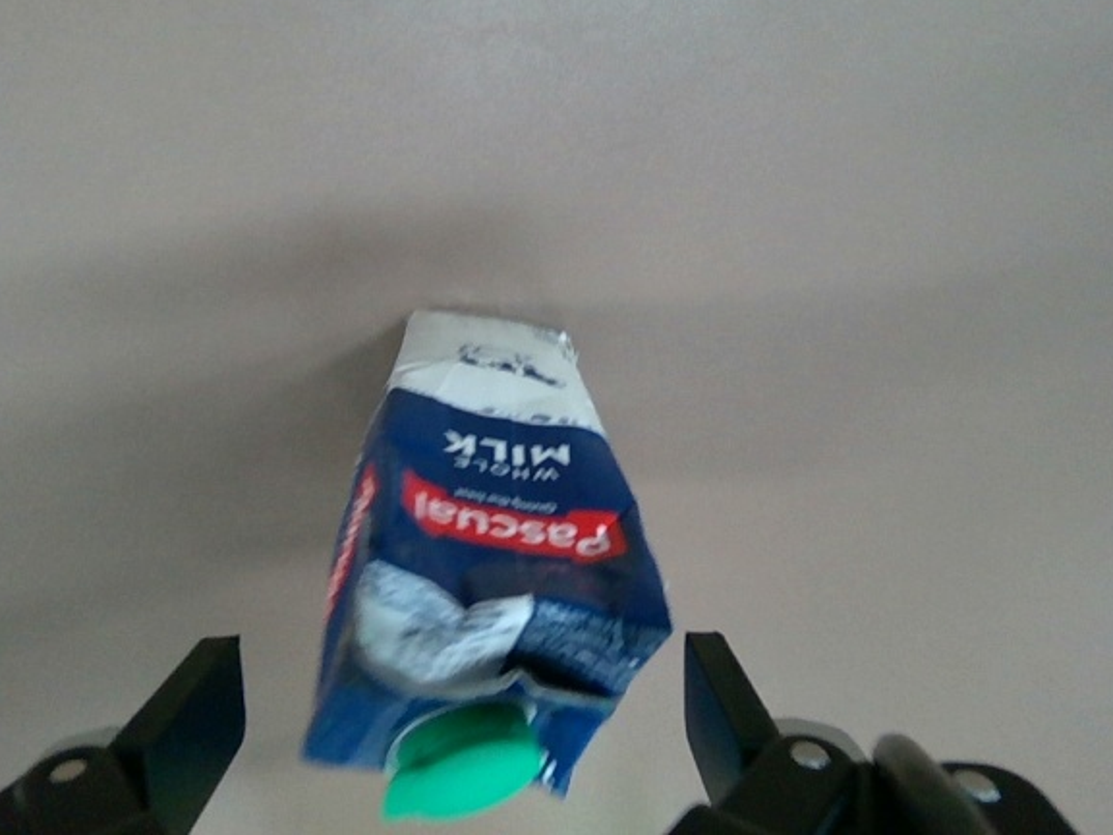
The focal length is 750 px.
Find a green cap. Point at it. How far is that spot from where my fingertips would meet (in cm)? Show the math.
Where the fingertips would meet: at (463, 646), depth ≈ 16.4 cm
Green cap: at (472, 756), depth ≈ 15.4 cm
Ahead = object depth - fingertip depth = 15.4 - 16.4 = -1.0 cm
Right of the fingertips ≈ 0.2 cm
Down from the fingertips ≈ 2.0 cm
Distance = √(ahead² + right² + down²) = √((-1.0)² + 0.2² + 2.0²) = 2.2 cm
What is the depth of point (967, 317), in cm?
34.8
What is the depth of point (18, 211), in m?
0.297
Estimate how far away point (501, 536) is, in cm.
17.6
